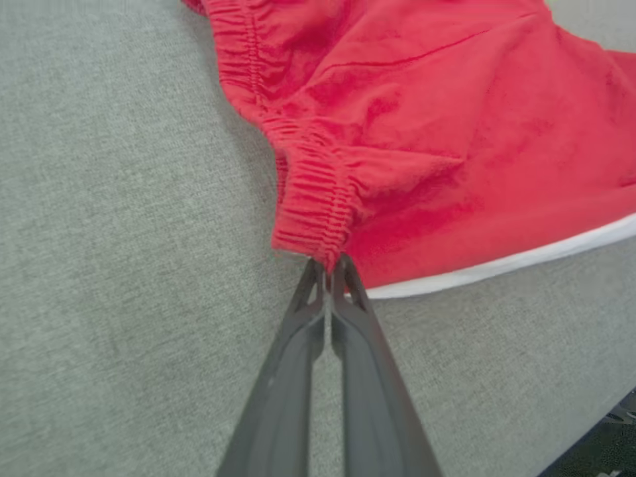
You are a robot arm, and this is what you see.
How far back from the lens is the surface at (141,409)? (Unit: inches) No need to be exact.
4 inches

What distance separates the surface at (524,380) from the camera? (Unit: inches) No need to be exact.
5 inches

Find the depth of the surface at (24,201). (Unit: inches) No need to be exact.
5 inches

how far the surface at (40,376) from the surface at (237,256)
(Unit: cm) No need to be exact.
8 centimetres

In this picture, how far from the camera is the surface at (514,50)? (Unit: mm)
181 millimetres

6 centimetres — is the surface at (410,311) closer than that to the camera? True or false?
false

